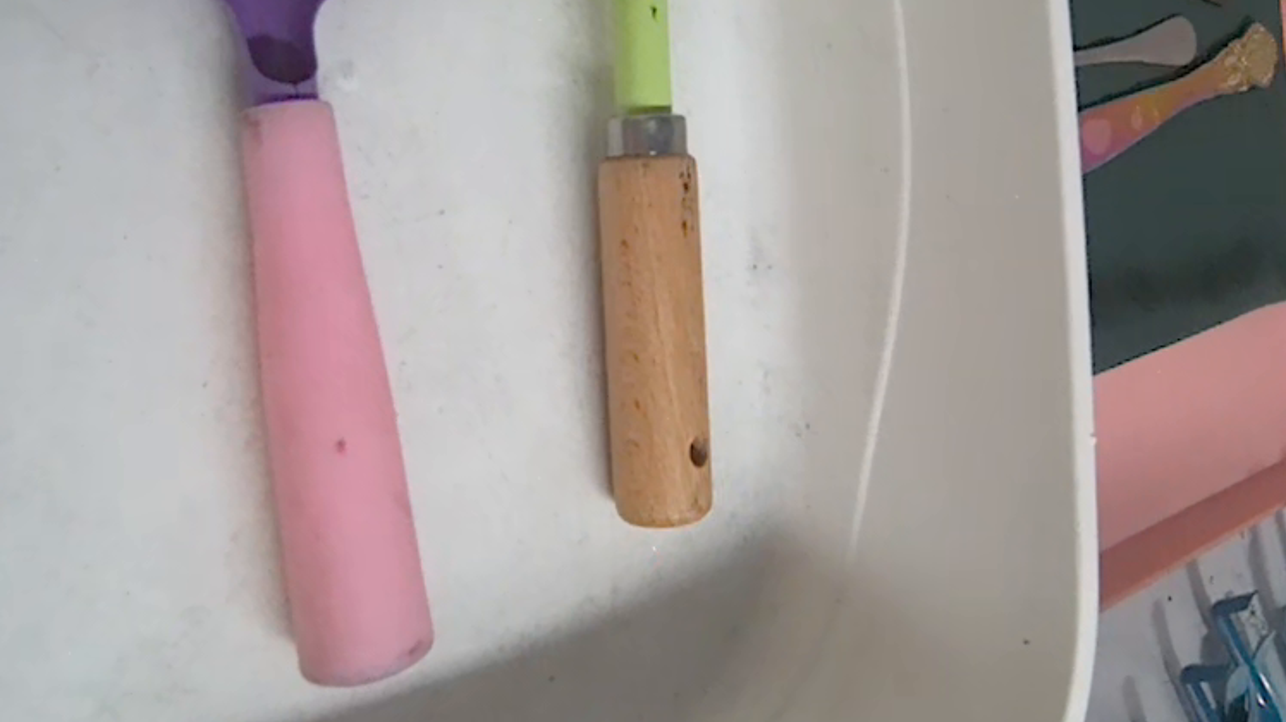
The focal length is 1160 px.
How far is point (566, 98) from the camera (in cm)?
27.3
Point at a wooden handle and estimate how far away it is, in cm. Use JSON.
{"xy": [645, 189], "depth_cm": 25.8}
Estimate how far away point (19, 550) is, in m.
0.20
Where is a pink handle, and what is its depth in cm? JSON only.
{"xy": [358, 605], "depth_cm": 21.3}
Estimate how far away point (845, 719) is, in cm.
28.3
